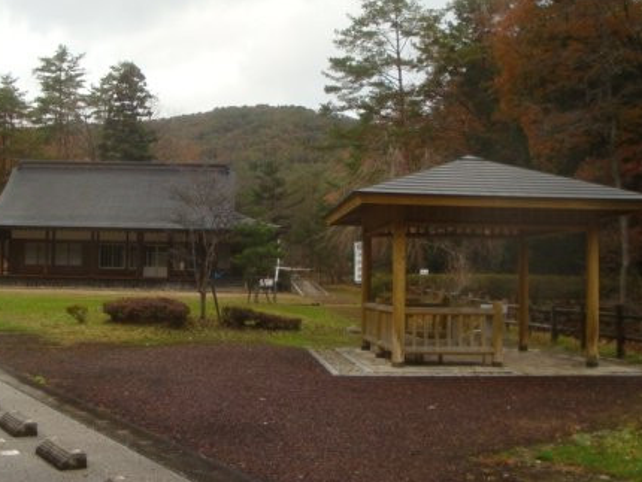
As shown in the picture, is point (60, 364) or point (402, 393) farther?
point (60, 364)

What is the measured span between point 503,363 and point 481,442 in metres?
5.61

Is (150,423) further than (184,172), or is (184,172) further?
(184,172)

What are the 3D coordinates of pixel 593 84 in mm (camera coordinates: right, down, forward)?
(8294, -4794, 24787)

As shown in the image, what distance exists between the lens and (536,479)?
5403 millimetres

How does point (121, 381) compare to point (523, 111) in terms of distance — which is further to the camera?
point (523, 111)

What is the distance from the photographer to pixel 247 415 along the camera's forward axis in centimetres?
745

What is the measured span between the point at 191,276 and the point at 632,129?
1732 cm

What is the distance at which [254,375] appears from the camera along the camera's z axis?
10276 mm

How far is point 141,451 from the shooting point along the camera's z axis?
585 centimetres

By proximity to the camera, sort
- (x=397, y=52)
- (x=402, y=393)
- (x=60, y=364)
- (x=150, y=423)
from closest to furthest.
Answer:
(x=150, y=423)
(x=402, y=393)
(x=60, y=364)
(x=397, y=52)

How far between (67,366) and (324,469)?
20.8ft

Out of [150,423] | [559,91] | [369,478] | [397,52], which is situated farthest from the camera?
[397,52]

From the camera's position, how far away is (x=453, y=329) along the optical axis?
38.3 feet

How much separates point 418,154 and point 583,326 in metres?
16.9

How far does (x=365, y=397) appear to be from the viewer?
8685 mm

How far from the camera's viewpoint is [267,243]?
24557 mm

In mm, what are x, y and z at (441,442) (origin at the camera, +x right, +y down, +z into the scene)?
(962, 1622, 6486)

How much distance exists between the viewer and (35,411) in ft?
24.1

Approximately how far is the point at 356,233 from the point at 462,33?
1084cm

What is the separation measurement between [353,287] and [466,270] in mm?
13268

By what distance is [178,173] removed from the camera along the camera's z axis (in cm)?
3745

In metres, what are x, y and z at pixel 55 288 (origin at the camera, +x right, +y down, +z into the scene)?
(-10.08, 1.82, 29.56)
